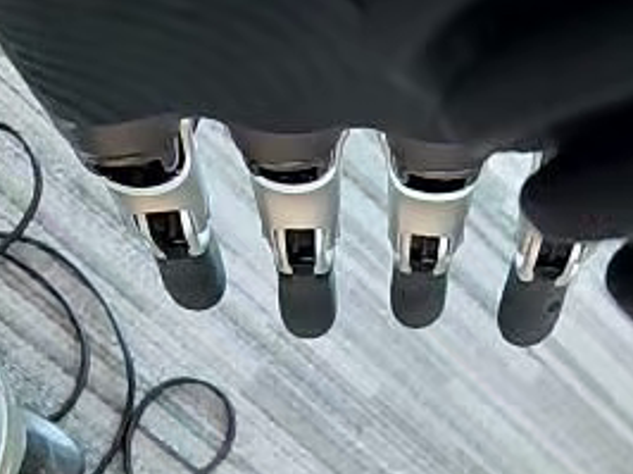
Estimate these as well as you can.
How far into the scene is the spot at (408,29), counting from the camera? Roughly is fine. 6 centimetres
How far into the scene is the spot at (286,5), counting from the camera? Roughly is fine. 7 centimetres
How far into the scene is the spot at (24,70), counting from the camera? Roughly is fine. 9 centimetres
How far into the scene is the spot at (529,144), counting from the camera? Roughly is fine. 7 centimetres
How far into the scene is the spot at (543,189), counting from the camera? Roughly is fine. 7 centimetres
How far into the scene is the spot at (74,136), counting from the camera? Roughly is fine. 10 centimetres
